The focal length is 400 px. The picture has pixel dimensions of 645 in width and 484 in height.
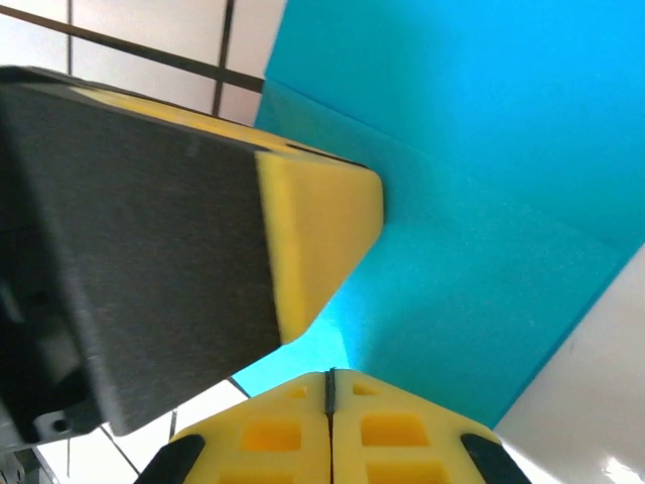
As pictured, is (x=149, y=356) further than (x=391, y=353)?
No

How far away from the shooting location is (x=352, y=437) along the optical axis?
63 millimetres

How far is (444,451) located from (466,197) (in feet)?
0.165

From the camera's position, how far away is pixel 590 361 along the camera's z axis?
77mm

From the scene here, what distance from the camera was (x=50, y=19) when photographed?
178 millimetres

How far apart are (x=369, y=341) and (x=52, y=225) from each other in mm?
77

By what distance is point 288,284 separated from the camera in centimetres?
6.9

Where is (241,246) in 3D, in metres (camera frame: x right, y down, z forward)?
(-0.013, 0.000, 0.064)

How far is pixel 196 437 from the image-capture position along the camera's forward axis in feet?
0.208

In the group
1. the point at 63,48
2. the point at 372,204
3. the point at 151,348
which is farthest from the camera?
the point at 63,48

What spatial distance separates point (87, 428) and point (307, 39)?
10.0 centimetres

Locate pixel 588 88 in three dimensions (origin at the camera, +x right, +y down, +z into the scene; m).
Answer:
(0.047, -0.028, 0.070)

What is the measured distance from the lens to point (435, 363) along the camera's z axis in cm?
9.6

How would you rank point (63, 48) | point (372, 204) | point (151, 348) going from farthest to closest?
point (63, 48), point (372, 204), point (151, 348)

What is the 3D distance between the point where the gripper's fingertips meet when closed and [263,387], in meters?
0.049

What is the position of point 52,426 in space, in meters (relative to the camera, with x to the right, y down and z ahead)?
(-0.050, 0.034, 0.074)

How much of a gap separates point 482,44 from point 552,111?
0.063 feet

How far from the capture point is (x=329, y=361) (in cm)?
11.6

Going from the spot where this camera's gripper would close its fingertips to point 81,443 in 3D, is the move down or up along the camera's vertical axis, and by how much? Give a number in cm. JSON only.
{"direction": "down", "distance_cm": 9.0}

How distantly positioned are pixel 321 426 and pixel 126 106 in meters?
0.060

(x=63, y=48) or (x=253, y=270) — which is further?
(x=63, y=48)

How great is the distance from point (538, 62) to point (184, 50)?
10.6cm

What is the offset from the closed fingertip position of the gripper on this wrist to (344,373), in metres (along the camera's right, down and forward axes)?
(0.003, -0.007, -0.007)

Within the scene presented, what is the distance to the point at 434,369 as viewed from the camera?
9.7cm

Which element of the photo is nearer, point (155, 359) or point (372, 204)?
point (155, 359)

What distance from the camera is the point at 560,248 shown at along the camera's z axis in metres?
0.076

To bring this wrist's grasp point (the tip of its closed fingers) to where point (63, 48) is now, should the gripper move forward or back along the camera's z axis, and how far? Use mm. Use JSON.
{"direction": "forward", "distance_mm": 83}
